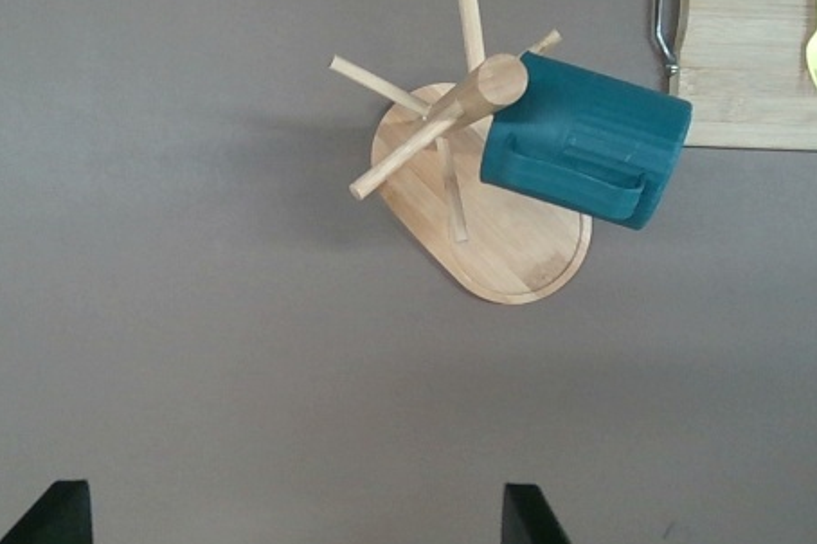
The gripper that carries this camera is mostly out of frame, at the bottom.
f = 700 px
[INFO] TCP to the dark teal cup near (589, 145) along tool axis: 20.8cm.
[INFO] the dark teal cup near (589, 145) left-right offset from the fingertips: Right by 13.9cm.
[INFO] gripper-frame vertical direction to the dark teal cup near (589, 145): Up.
